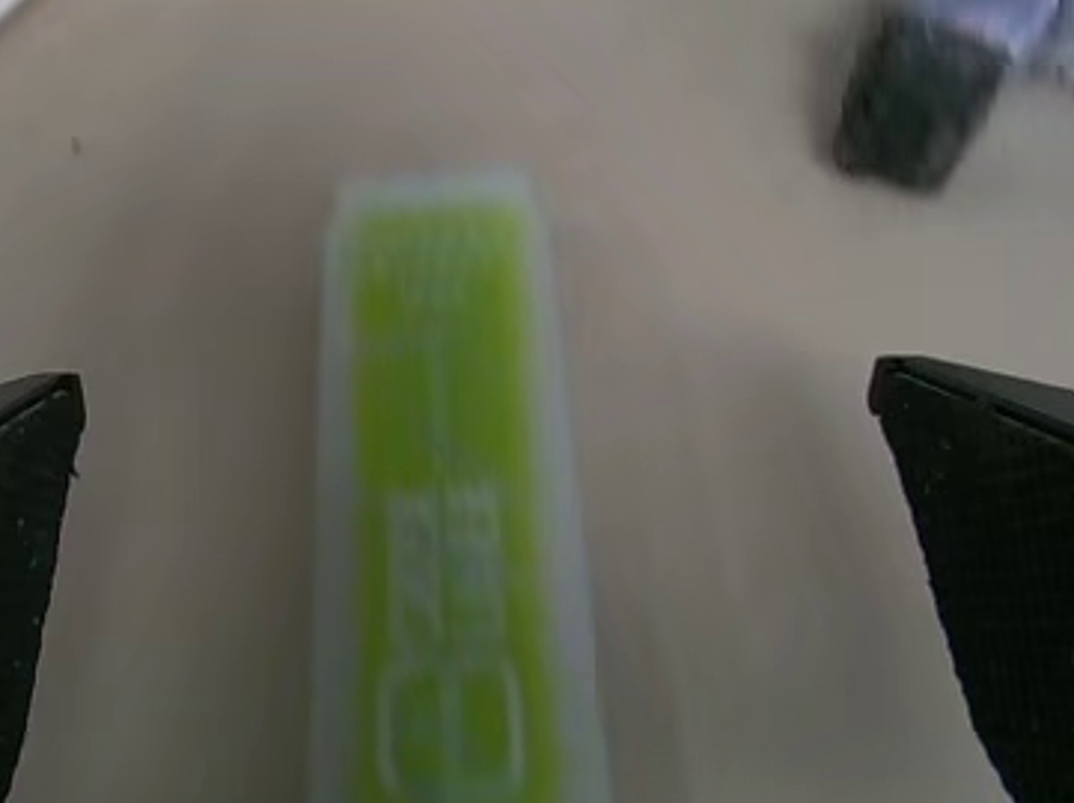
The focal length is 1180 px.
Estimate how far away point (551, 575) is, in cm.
9.6
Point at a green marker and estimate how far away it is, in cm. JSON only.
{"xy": [453, 584], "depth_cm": 9.6}
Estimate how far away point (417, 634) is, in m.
0.094
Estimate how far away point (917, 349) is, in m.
0.122
